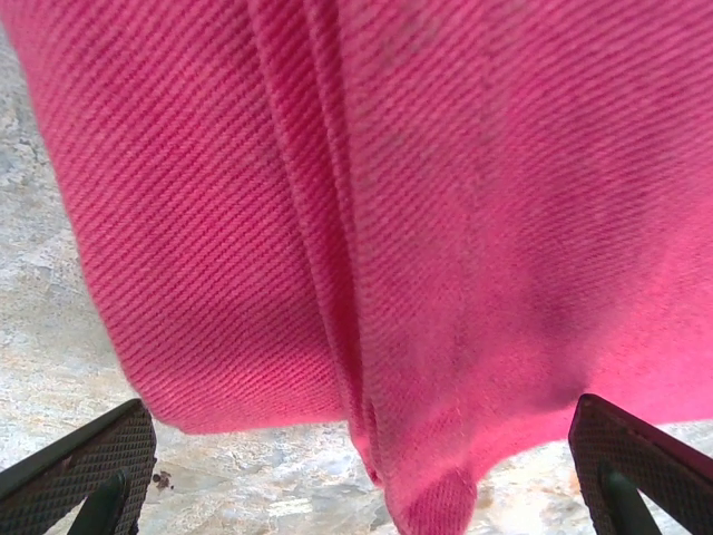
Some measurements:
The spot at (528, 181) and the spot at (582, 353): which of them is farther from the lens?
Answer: the spot at (582, 353)
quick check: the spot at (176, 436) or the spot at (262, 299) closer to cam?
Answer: the spot at (262, 299)
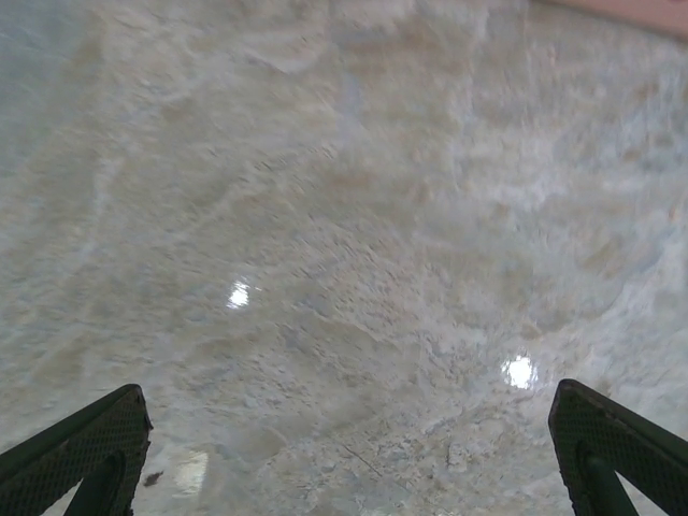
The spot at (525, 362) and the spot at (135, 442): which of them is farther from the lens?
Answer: the spot at (525, 362)
